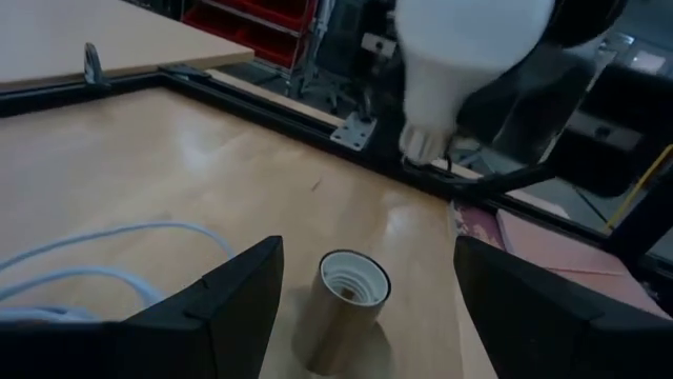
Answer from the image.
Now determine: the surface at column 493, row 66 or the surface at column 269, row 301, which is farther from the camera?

The surface at column 493, row 66

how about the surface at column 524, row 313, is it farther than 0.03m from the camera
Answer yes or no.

Yes

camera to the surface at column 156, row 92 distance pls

Approx. 0.502m

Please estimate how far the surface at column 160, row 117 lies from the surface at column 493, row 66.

Approx. 0.421m

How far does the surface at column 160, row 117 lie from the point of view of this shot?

Approx. 0.436m

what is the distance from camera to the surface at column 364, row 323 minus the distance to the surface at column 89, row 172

Approx. -0.128m

